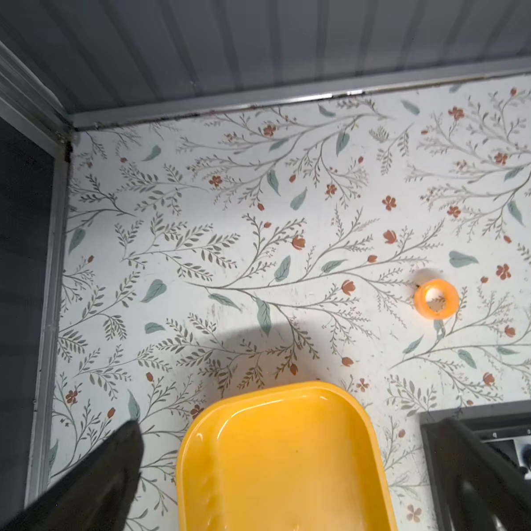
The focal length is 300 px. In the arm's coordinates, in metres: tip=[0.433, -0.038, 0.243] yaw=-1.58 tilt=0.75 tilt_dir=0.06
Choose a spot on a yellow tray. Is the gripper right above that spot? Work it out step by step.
Yellow tray: at (281, 463)
Where the gripper would land: (298, 390)
Offset right in the image: about -0.019 m
Offset up in the image: about -0.068 m
Image right, in the arm's axes = (cos(yaw), sin(yaw)) = (cos(-1.58), sin(-1.58)) = (-0.009, -1.000)
Image up, in the arm's axes = (-sin(yaw), cos(yaw)) = (1.000, -0.009)
Move = offset right * image right + offset up * image up = -0.019 * (-0.009, -1.000) + (-0.068) * (1.000, -0.009) = (-0.068, 0.020) m
Target = tip + move = (0.433, -0.038) + (-0.068, 0.020) = (0.365, -0.018) m
Length of the move = sqrt((-0.068)^2 + 0.020^2) = 0.071 m
Lined up (within 0.02 m)? 0.071 >= 0.02, so no
